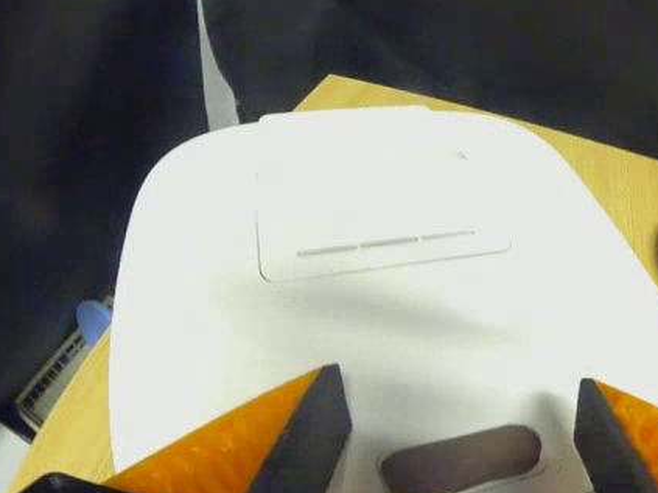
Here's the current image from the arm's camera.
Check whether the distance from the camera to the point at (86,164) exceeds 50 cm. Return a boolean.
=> True
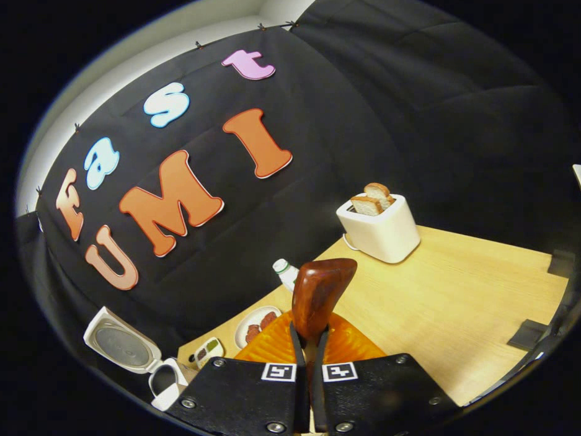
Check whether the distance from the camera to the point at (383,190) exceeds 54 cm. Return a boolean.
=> False
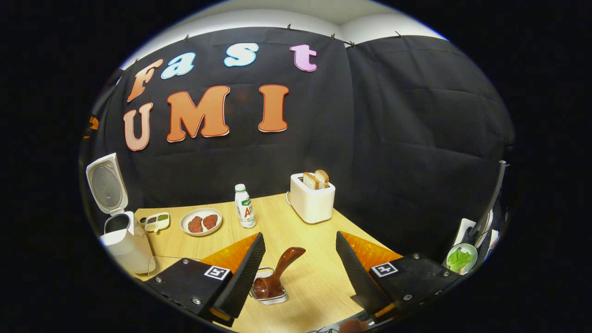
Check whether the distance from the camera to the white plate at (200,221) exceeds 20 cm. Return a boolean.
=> True
